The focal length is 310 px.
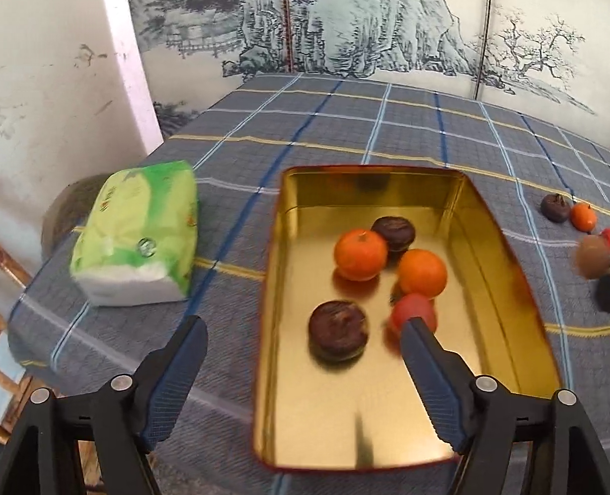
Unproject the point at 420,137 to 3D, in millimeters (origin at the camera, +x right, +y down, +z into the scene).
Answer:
(170, -162, 413)

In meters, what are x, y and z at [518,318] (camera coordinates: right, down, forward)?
(0.153, 0.052, 0.180)

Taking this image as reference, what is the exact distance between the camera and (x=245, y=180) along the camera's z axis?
34.6 centimetres

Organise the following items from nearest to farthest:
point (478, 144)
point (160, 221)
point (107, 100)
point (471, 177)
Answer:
point (160, 221)
point (471, 177)
point (478, 144)
point (107, 100)

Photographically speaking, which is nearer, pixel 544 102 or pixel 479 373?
pixel 479 373

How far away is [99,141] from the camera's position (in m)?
0.783

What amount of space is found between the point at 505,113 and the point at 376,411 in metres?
0.638

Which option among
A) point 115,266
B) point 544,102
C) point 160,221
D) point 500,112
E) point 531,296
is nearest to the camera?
point 531,296

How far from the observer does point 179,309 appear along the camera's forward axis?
9.05 inches

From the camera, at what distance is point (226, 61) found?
72.6 cm

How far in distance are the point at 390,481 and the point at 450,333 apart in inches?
4.54

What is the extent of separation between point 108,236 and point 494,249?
0.304 metres

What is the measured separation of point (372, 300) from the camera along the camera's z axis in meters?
0.230

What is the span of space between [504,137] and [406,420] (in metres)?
0.483

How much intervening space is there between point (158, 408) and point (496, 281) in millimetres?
243

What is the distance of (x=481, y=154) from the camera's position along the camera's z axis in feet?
1.254

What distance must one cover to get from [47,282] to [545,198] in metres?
0.575

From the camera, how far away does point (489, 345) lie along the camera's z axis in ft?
0.641

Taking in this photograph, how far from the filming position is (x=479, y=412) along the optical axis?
6.4 cm

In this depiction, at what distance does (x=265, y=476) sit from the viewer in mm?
146

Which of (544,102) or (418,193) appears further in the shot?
(544,102)

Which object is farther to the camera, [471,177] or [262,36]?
[262,36]

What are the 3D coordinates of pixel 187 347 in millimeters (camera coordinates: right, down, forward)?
(-39, 34, 95)
